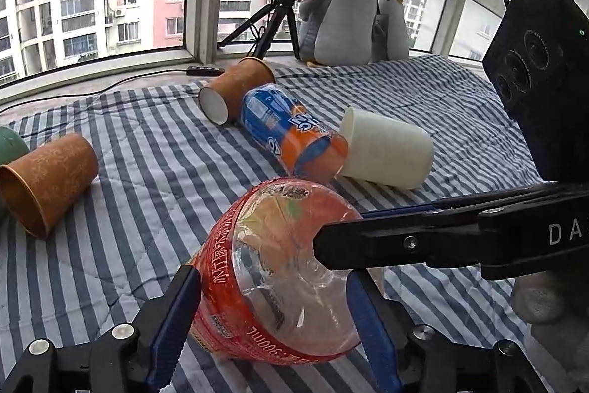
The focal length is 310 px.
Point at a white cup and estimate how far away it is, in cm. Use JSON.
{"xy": [387, 151], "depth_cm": 28.8}
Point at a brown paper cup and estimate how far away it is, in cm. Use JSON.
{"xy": [46, 184], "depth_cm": 19.0}
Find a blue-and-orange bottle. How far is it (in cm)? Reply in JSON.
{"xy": [293, 134], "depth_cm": 27.5}
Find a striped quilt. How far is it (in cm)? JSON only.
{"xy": [124, 149], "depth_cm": 30.9}
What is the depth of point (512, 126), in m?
0.53
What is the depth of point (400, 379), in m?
0.06
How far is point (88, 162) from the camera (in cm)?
23.7
